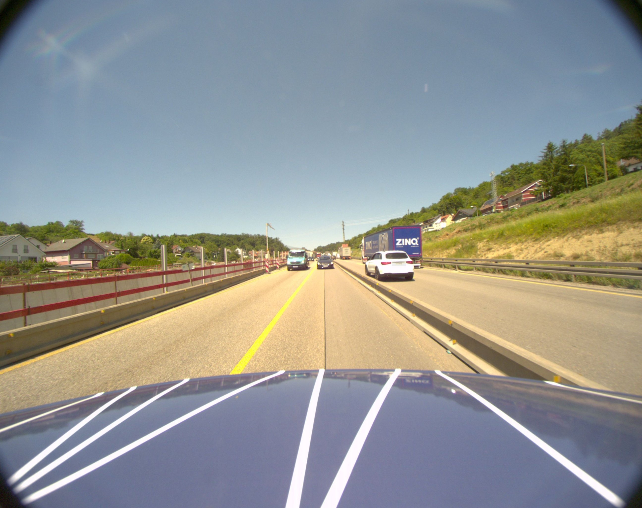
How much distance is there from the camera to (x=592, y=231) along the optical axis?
13.9 meters

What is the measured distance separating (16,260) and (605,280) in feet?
346

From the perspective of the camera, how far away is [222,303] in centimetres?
836

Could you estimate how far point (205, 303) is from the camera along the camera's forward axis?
8.52 meters

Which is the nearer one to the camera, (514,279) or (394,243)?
(514,279)

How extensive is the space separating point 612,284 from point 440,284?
5487mm

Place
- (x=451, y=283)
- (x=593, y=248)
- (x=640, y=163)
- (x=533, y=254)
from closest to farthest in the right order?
(x=451, y=283) → (x=593, y=248) → (x=533, y=254) → (x=640, y=163)

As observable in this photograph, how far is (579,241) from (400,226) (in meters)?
10.6

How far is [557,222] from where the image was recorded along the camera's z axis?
1672 centimetres

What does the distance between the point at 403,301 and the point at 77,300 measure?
136 ft

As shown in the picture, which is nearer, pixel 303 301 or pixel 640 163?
pixel 303 301

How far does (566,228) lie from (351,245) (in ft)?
180

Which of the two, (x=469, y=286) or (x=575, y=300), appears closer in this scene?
(x=575, y=300)

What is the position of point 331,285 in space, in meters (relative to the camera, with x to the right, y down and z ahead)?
(0.48, 1.54, 12.10)

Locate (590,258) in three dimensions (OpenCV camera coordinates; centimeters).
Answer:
(1445, 12, 1217)

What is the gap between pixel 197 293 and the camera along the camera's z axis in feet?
29.5

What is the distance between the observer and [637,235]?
37.4 feet

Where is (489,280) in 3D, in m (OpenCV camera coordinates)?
(8.83, 1.26, 11.89)

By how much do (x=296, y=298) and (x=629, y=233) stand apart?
1766cm

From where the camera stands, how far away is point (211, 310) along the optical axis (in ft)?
24.3

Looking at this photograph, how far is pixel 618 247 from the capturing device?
11550 mm

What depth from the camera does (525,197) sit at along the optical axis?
71.7 m

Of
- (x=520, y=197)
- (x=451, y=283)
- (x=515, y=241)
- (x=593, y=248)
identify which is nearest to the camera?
(x=451, y=283)
